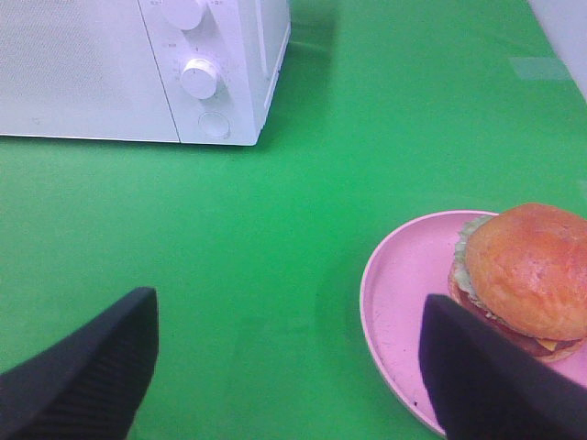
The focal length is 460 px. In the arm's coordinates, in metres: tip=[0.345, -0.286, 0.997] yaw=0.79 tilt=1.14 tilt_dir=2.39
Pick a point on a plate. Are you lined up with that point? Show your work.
Plate: at (403, 293)
Where the gripper would land if lowered vertically: below the image
Offset right in the image ≈ 0.086 m
Offset up in the image ≈ 0.154 m
Image right, in the arm's axes = (cos(yaw), sin(yaw)) = (cos(0.79), sin(0.79)) = (0.704, 0.710)
Image up, in the arm's axes = (-sin(yaw), cos(yaw)) = (-0.710, 0.704)
Move = offset right × image right + offset up × image up = 0.086 × (0.704, 0.710) + 0.154 × (-0.710, 0.704) = (-0.049, 0.169) m
Goal = tip + move = (0.345, -0.286) + (-0.049, 0.169) = (0.296, -0.117) m
Length of the move = √((-0.049)² + 0.169²) = 0.176 m
Lined up (within 0.02 m)? 0.176 ≥ 0.02, so no
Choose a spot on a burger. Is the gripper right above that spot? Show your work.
Burger: at (527, 266)
Where the gripper would land if lowered vertically: below the image
Offset right in the image ≈ 0.139 m
Offset up in the image ≈ 0.105 m
Image right, in the arm's axes = (cos(yaw), sin(yaw)) = (cos(0.79), sin(0.79)) = (0.704, 0.710)
Image up, in the arm's axes = (-sin(yaw), cos(yaw)) = (-0.710, 0.704)
Move = offset right × image right + offset up × image up = 0.139 × (0.704, 0.710) + 0.105 × (-0.710, 0.704) = (0.023, 0.173) m
Goal = tip + move = (0.345, -0.286) + (0.023, 0.173) = (0.368, -0.113) m
Length of the move = √(0.023² + 0.173²) = 0.175 m
Lined up (within 0.02 m)? 0.175 ≥ 0.02, so no
